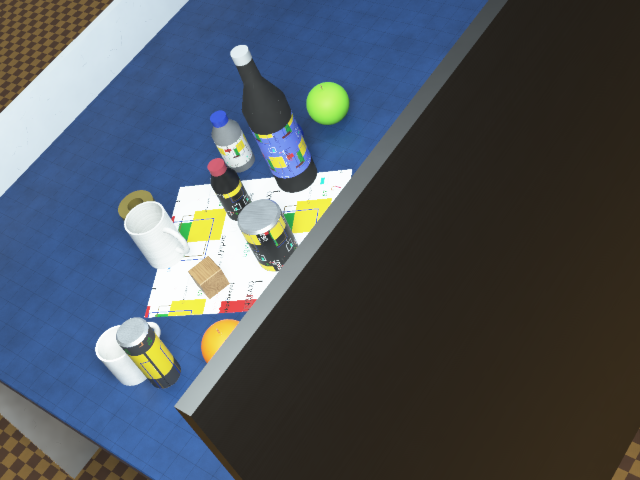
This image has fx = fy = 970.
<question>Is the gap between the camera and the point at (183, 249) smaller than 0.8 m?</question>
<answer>nope</answer>
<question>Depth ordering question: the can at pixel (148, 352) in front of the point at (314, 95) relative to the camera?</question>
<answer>yep</answer>
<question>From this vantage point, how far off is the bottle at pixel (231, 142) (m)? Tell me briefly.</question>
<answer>Around 1.74 m.</answer>
